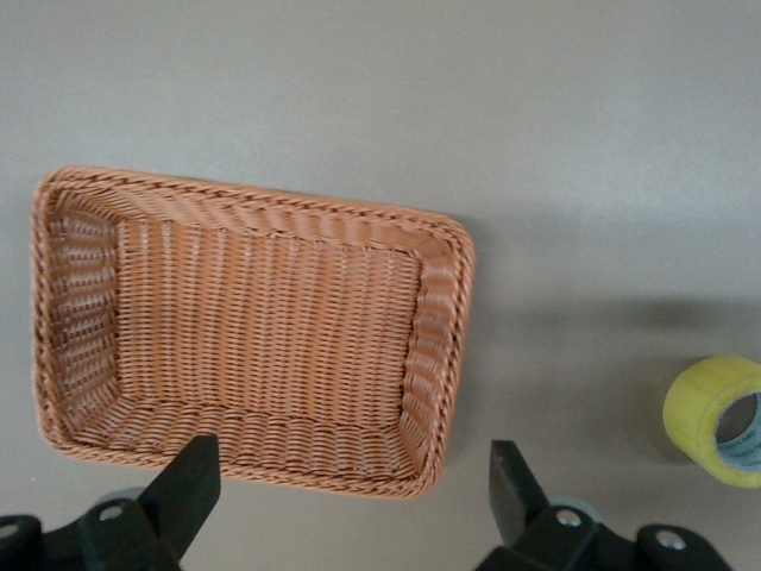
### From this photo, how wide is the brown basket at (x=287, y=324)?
24.3 cm

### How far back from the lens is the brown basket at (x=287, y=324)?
43.1 cm

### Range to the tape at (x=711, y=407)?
40.5 cm

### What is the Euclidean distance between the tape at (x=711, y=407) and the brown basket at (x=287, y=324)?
38.9 cm

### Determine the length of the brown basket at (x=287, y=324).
34.5 cm

